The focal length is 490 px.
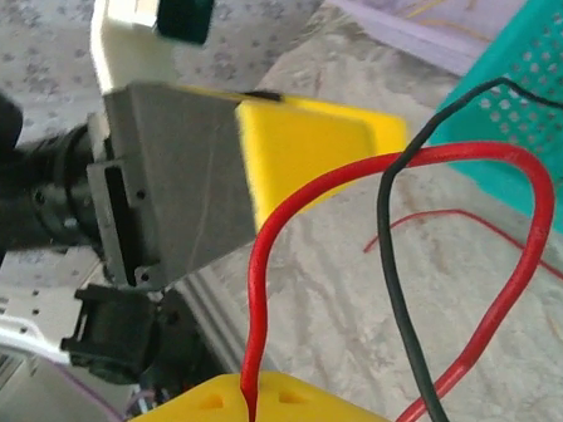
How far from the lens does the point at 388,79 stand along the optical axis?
21.62 inches

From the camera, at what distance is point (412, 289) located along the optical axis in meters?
0.419

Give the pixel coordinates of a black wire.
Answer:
[386,239]

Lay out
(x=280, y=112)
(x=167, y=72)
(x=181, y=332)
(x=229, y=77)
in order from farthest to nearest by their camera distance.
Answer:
(x=229, y=77), (x=181, y=332), (x=167, y=72), (x=280, y=112)

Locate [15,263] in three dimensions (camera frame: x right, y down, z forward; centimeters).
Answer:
(-40.1, 7.9, 71.1)

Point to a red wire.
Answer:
[371, 170]

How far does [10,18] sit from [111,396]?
48.2 cm

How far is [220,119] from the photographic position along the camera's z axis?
0.411 feet

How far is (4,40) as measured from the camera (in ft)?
1.894

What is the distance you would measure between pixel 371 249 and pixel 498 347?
0.140 meters

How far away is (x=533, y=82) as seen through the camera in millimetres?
360

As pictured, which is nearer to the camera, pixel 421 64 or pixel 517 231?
pixel 517 231

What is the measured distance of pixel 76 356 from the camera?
41.2cm

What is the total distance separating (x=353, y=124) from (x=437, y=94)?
39.7 centimetres

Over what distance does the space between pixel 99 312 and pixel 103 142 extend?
308mm

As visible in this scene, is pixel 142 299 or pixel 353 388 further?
pixel 142 299

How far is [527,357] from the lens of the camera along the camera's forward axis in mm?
344

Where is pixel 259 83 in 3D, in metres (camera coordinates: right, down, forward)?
(-0.033, -0.184, 0.709)

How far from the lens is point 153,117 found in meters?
0.131
